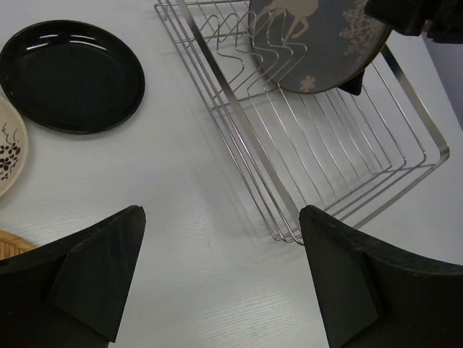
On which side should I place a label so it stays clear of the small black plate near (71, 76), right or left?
right
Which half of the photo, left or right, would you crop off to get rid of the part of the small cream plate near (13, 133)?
left
